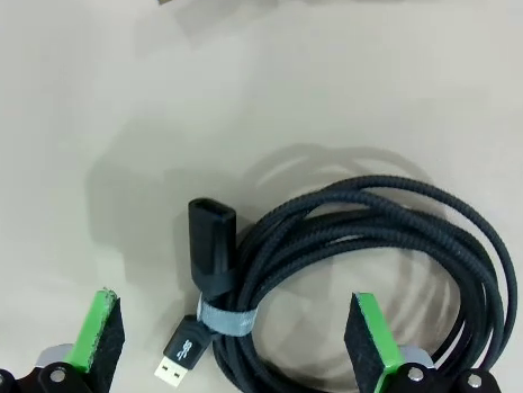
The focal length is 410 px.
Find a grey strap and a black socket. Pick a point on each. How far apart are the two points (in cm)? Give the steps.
Grey strap: pixel (226, 319), depth ≈ 14.7 cm
Black socket: pixel (209, 233), depth ≈ 13.3 cm
Difference across the image ≈ 3.4 cm
Depth difference = 14.7 − 13.3 = 1.4 cm
Total distance = √(difference across the image² + depth difference²) = √(3.4² + 1.4²) = 3.7 cm
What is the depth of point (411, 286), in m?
0.159
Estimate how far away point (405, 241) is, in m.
0.138
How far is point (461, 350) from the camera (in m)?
0.155
